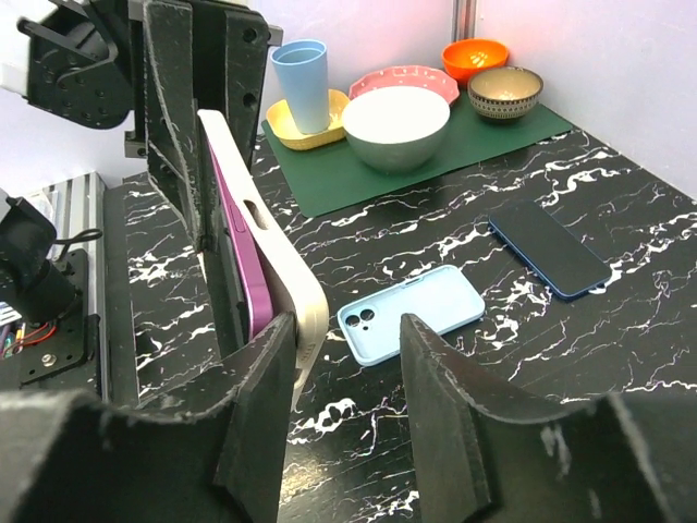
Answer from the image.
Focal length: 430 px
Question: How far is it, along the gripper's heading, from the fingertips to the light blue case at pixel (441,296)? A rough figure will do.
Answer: Approx. 8 inches

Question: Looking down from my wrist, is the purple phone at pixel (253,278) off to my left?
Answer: Yes

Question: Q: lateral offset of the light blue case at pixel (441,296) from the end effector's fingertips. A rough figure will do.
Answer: 4 inches to the right

